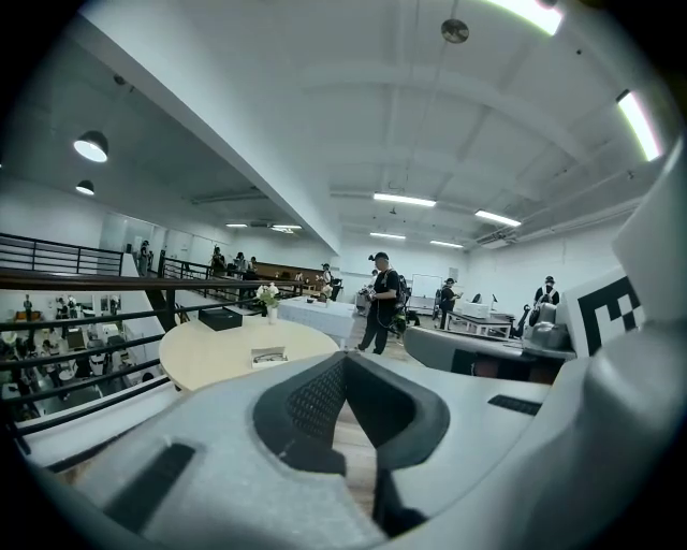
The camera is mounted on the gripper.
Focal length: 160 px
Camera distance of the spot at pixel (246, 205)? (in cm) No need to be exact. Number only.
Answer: 483
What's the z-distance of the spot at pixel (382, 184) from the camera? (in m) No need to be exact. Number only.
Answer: 3.56
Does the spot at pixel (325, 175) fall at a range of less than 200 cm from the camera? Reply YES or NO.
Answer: NO
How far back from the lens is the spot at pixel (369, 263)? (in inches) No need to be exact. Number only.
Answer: 228
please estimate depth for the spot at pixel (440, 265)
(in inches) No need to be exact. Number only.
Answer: 224
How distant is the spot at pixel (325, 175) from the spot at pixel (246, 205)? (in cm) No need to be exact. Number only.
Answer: 320
